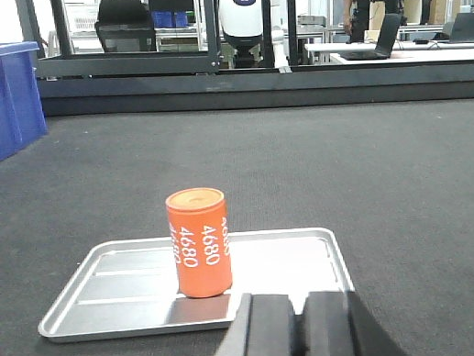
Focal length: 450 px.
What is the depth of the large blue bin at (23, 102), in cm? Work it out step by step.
Physical size ≈ 17.9 cm
Edges: (23, 42), (23, 147)
Size in pixels = 147 − 42 = 105 px
Depth = focal length × physical size / size in pixels = 450 × 17.9 / 105 = 76.7 cm
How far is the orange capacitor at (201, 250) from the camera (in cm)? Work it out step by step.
Physical size ≈ 9.2 cm
Edges: (193, 188), (208, 296)
Size in pixels = √((208 − 193)² + (296 − 188)²) = 109 px
Depth = focal length × physical size / size in pixels = 450 × 9.2 / 109 = 38.0 cm
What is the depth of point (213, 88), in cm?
106.9
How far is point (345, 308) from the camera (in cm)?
11.0
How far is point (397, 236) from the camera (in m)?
0.488
